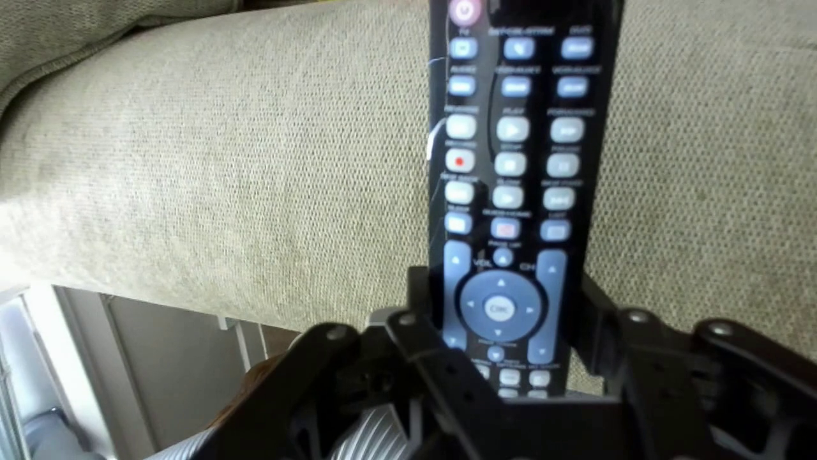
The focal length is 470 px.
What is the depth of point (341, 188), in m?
0.302
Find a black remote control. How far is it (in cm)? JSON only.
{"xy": [523, 52], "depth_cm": 12.3}
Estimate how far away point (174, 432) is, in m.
1.193
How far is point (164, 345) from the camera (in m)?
1.129
